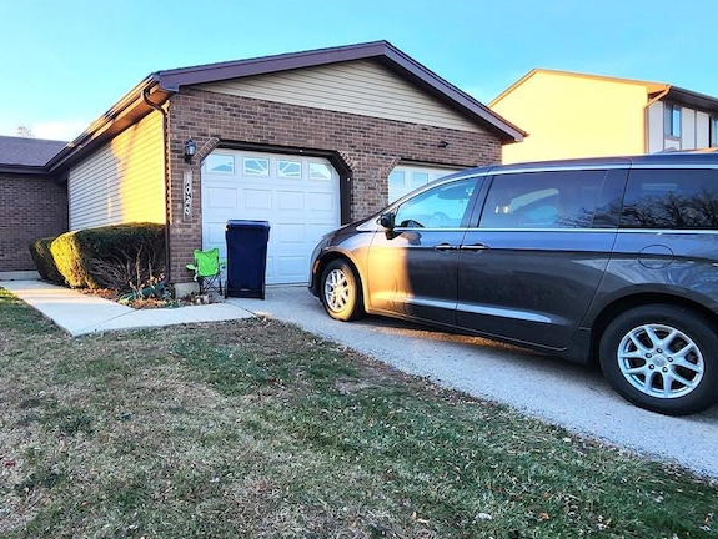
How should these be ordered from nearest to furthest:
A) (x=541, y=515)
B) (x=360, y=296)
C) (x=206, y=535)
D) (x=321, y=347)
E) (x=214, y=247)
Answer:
(x=206, y=535)
(x=541, y=515)
(x=321, y=347)
(x=360, y=296)
(x=214, y=247)

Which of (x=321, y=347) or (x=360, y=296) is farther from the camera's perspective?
(x=360, y=296)

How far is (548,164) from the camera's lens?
15.3ft

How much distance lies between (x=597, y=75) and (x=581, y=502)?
2184 centimetres

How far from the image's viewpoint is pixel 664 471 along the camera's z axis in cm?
300

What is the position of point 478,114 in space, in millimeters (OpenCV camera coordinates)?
(2312, -3201, 11052)

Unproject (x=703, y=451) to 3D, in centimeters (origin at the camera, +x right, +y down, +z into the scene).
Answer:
(189, 103, 332)

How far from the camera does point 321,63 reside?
8724mm

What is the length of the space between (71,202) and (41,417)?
1245 centimetres

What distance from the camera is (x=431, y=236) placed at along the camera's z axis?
5.20m

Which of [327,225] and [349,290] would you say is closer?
[349,290]

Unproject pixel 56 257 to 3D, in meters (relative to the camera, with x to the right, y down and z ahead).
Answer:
(-6.43, -0.26, 9.78)

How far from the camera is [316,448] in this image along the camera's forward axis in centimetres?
285

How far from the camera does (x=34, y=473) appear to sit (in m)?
2.43

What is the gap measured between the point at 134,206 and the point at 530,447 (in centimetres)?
814

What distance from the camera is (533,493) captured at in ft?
8.55

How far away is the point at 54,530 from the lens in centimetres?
201

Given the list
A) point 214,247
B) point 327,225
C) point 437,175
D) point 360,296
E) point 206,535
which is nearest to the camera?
point 206,535

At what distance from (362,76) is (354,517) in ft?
28.7

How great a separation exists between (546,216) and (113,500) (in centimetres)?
385

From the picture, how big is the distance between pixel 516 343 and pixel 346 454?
225 cm

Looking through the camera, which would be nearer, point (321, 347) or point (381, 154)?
point (321, 347)

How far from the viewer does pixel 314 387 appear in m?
3.83
